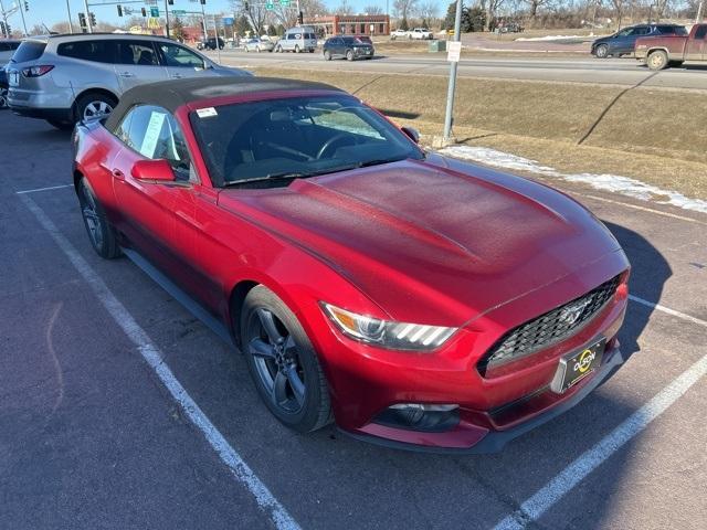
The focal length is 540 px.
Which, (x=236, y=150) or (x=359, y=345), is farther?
(x=236, y=150)

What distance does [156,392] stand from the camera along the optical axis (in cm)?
304

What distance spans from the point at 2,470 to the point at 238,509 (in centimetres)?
116

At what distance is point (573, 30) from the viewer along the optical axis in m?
74.1

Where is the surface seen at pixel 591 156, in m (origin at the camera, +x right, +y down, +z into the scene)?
(4.07, -1.86, 9.16)

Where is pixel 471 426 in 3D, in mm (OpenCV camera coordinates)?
(481, 661, 2188)

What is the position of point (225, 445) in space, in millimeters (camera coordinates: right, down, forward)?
(-628, 889, 2635)

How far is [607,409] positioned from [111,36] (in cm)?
1140

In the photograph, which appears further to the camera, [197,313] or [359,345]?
[197,313]

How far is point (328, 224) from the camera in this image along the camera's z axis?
102 inches

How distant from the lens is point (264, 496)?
2.33 m

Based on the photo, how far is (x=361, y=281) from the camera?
2.20 m

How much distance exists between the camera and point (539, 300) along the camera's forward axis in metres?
2.18

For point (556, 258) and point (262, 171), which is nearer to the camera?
point (556, 258)

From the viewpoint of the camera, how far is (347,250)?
7.78 feet

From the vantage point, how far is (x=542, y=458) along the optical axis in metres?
2.52

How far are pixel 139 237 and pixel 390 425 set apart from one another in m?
2.55

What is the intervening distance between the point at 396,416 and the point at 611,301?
1266mm

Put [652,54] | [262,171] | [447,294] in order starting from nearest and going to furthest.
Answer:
[447,294] → [262,171] → [652,54]

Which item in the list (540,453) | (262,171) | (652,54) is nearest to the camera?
(540,453)

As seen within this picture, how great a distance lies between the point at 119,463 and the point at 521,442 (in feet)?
6.34

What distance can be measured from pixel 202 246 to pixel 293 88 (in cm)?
149

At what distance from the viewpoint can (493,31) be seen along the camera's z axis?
3061 inches
